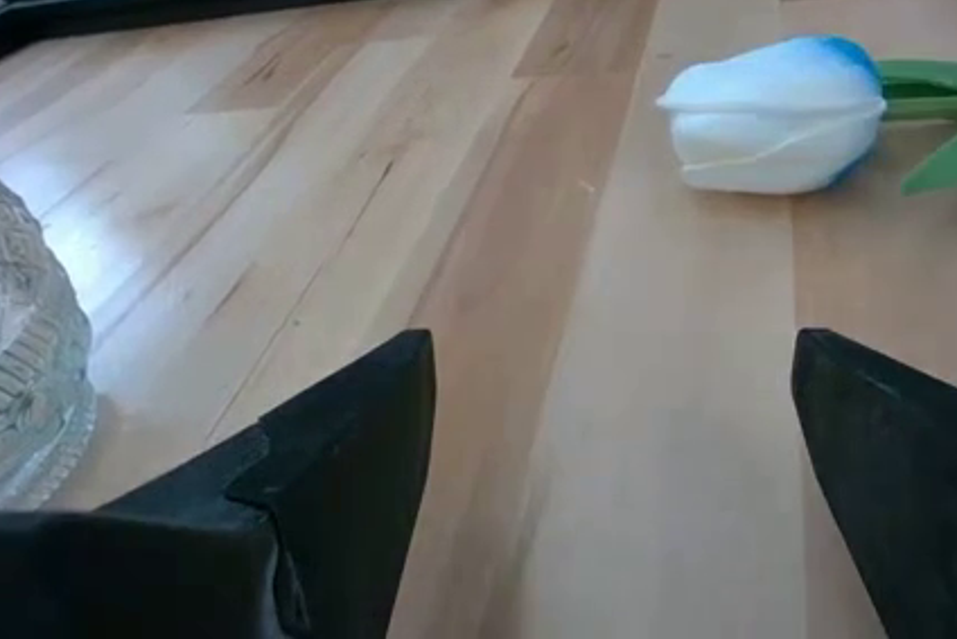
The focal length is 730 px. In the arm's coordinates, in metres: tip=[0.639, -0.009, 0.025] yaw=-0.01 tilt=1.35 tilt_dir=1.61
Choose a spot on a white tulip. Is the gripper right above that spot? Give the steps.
White tulip: at (777, 109)
Where the gripper would land: (629, 452)
Gap right in the picture ~ 0.039 m
Gap up in the picture ~ 0.058 m
Picture right, in the arm's axes = (cos(yaw), sin(yaw)) = (cos(-0.01), sin(-0.01)) = (1.000, -0.010)
Picture up, in the arm's axes = (-sin(yaw), cos(yaw)) = (0.010, 1.000)
Move = gap right * picture right + gap up * picture up = 0.039 * (1.000, -0.010) + 0.058 * (0.010, 1.000) = (0.040, 0.058) m
New position = tip + move = (0.639, -0.009) + (0.040, 0.058) = (0.679, 0.049) m
Distance to move = sqrt(0.040**2 + 0.058**2) = 0.070 m
Lined up (within 0.02 m)? 0.070 >= 0.02, so no
